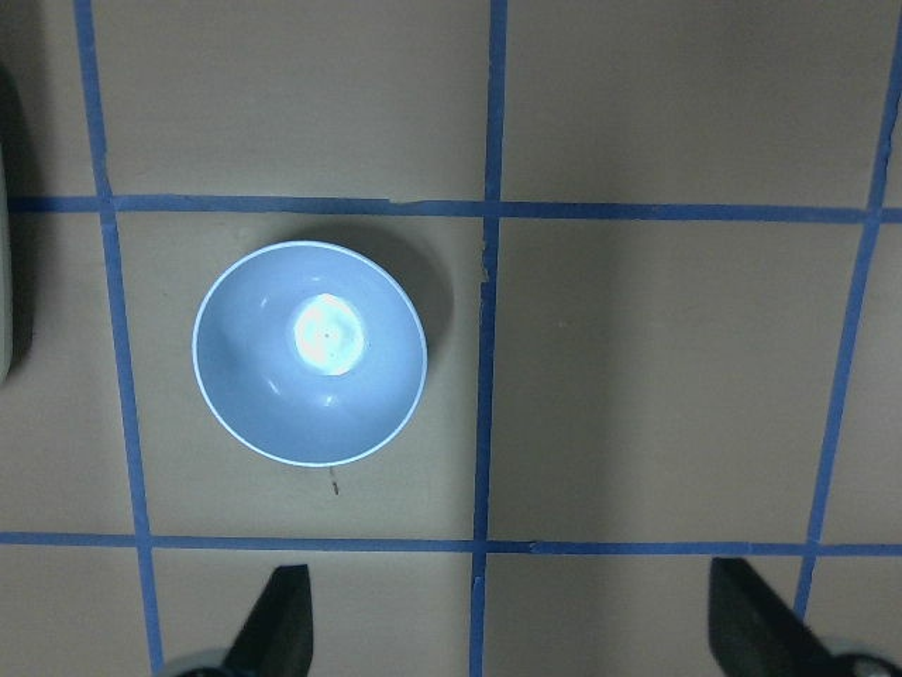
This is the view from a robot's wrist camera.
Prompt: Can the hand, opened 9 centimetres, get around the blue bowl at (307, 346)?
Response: no

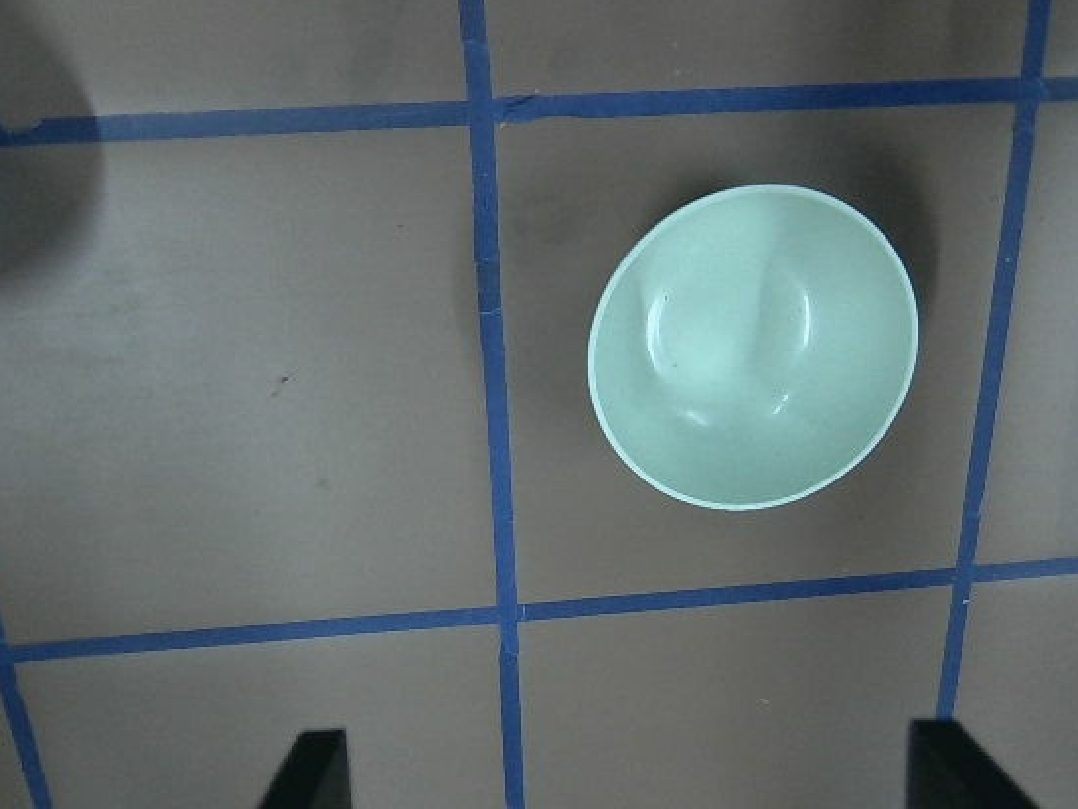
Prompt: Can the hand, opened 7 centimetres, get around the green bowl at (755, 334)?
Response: no

